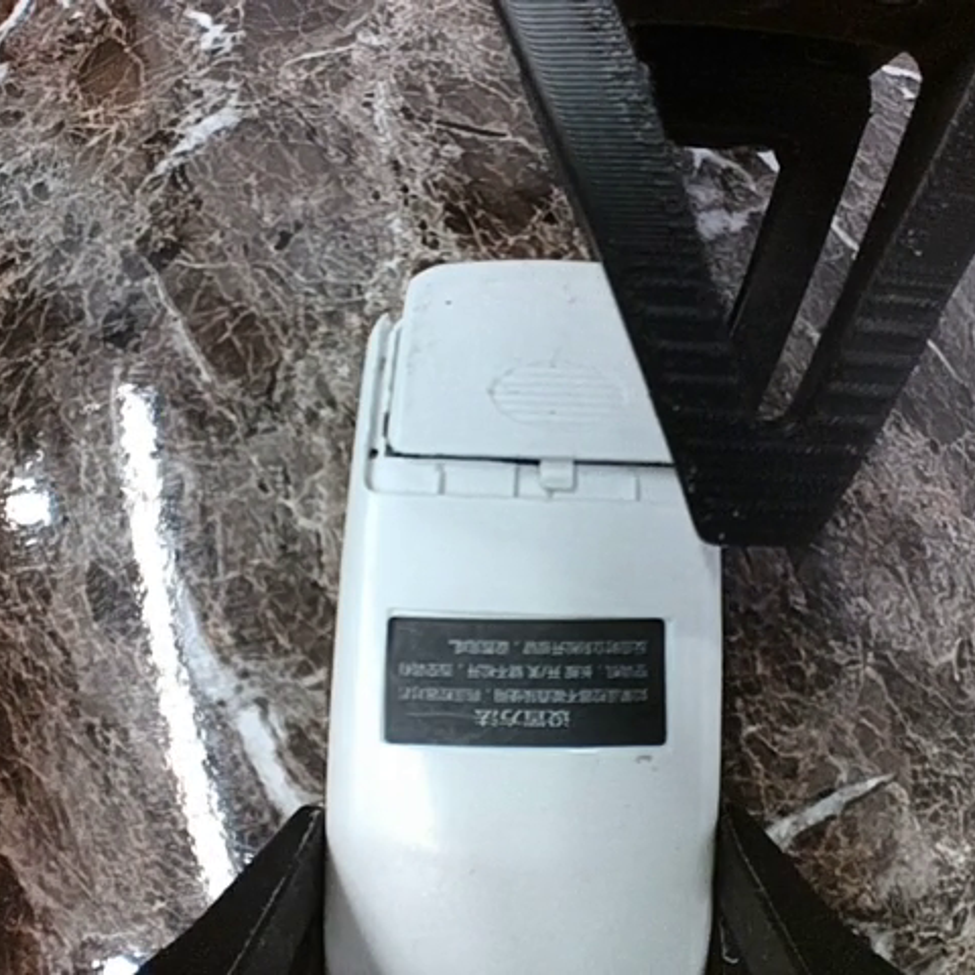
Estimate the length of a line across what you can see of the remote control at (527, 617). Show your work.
True span ≈ 5.2 cm
Edges: (338, 617), (722, 617)
Span in the image = 722 - 338 = 384 px
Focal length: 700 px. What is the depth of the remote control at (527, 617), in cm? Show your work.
Distance = focal length × true span / span in the image = 700 × 5.2 / 384 = 9.5 cm
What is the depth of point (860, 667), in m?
0.118
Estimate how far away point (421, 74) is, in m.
0.156
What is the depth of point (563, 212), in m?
0.144
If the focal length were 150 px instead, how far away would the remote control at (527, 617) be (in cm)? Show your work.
Distance = focal length × true span / span in the image = 150 × 5.2 / 384 = 2.0 cm
